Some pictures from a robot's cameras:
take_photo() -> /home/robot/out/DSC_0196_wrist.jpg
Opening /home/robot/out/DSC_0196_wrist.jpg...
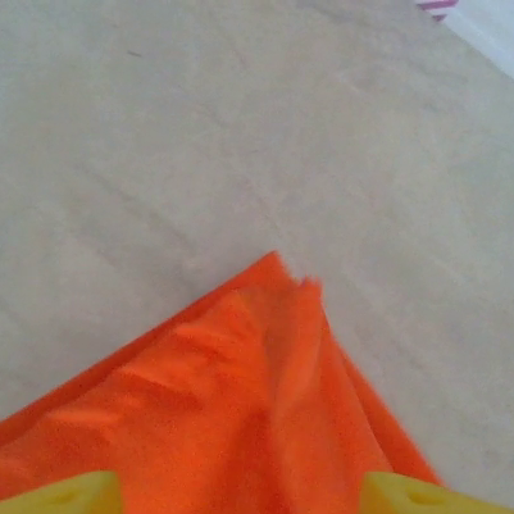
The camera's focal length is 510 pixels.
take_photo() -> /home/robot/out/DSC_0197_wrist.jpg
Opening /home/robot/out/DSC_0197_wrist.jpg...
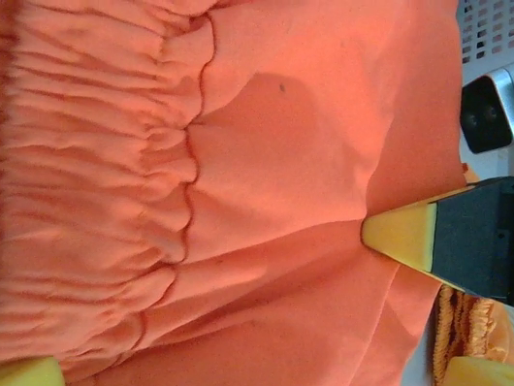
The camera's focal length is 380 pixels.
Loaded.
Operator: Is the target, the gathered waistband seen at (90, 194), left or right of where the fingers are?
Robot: left
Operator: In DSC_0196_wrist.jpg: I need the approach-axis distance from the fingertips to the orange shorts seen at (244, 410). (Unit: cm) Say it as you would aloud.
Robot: thirteen centimetres
